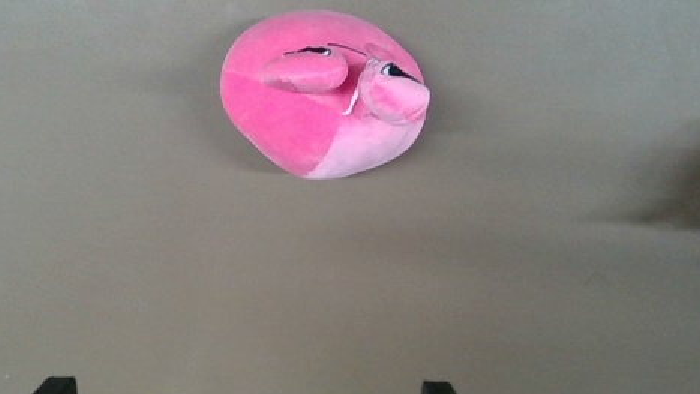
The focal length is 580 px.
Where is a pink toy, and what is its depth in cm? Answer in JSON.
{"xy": [323, 95], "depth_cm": 43.9}
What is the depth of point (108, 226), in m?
0.637
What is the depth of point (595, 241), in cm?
62.2
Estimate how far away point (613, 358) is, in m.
0.656
